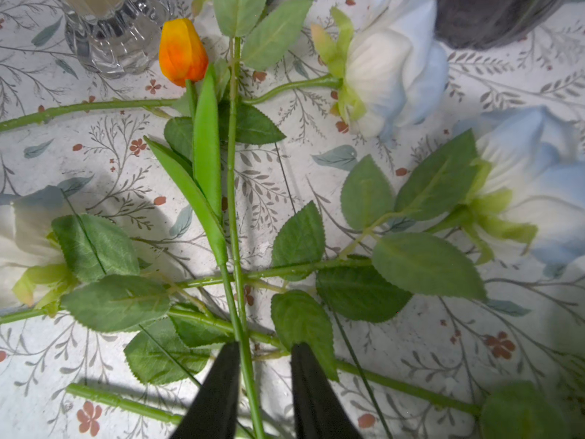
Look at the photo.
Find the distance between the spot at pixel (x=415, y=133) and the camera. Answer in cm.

18.8 cm.

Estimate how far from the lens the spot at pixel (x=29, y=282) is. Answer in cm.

11.9 cm.

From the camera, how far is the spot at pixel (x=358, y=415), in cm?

15.7 cm.

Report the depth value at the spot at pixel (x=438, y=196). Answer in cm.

14.4 cm.

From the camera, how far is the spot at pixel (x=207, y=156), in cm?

15.0 cm.

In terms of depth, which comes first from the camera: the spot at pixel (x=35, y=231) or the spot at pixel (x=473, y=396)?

The spot at pixel (x=35, y=231).

